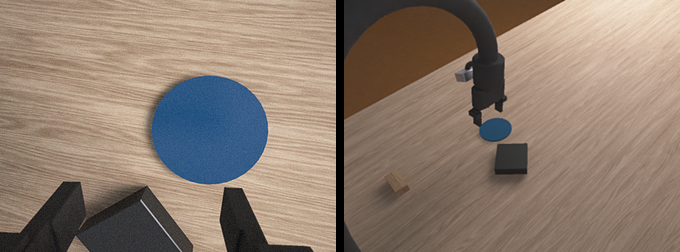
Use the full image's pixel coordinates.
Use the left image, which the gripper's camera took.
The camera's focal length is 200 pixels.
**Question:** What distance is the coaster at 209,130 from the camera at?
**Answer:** 155 millimetres

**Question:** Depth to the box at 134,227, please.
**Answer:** 172 millimetres

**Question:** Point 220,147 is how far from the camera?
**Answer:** 157 millimetres

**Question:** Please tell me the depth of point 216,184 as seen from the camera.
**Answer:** 167 millimetres

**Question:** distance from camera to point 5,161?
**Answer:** 203 millimetres

